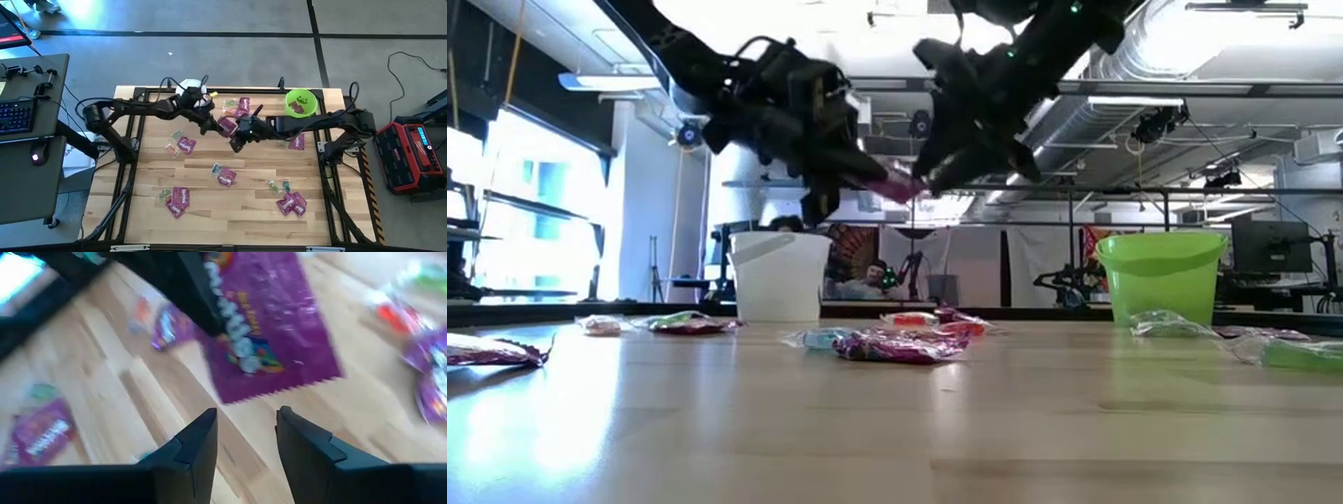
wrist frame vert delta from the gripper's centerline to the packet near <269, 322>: Up 0.043 m
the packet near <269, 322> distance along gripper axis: 0.011 m
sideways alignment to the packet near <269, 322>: Right 0.009 m
